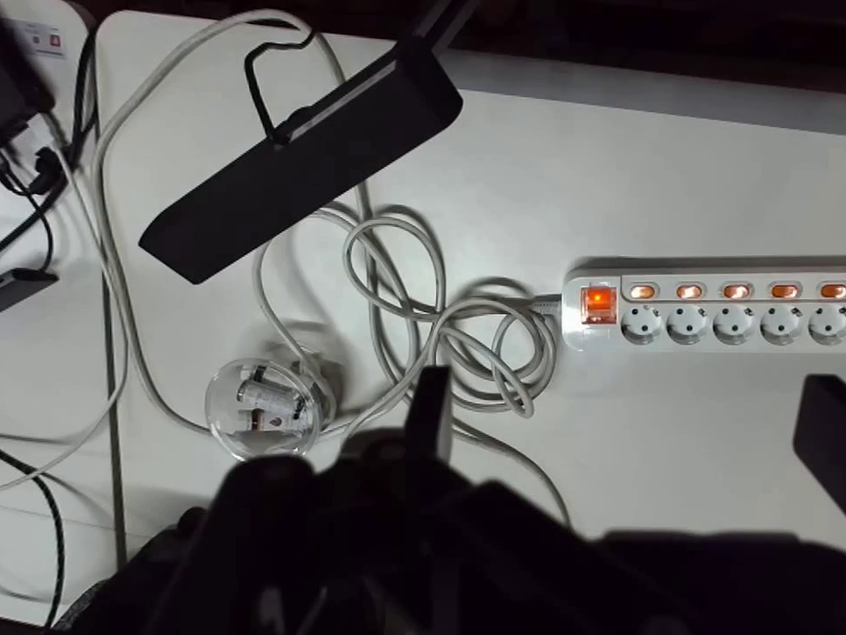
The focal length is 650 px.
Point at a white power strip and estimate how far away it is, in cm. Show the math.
Pixel: (815, 310)
Endpoints: (740, 268), (740, 351)
Size in the image = 351 - 268 = 83 px
Physical size ~ 7.8 cm
Distance = focal length * physical size / size in the image = 650 * 7.8 / 83 = 61.1 cm
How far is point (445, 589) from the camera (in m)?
0.098
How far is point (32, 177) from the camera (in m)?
0.661
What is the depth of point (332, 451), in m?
0.716
